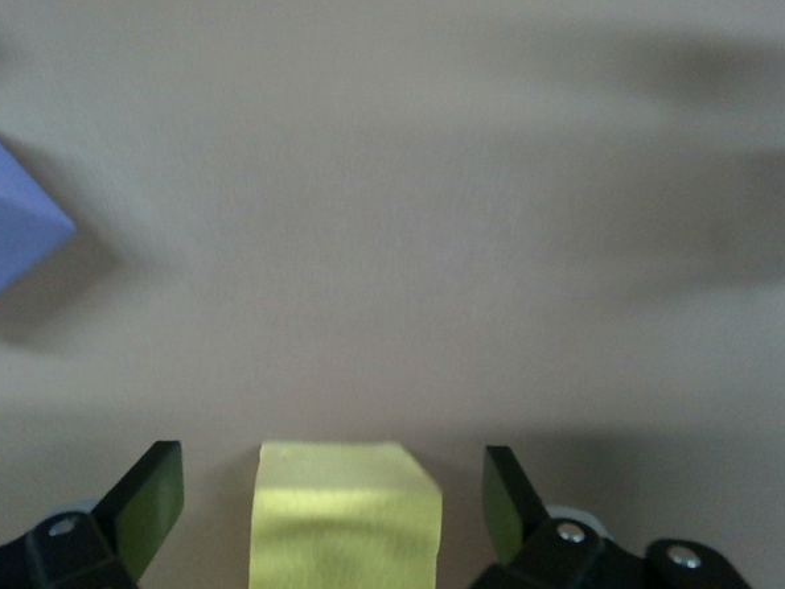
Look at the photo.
Input: Is the purple block at (x=1, y=225)'s pixel column index in the image higher than the yellow block at (x=345, y=513)'s?
Output: No.
Input: The gripper is over the yellow block at (x=345, y=513) and must go to the purple block at (x=1, y=225). Which way across the image should it move, right or left?
Output: Left.
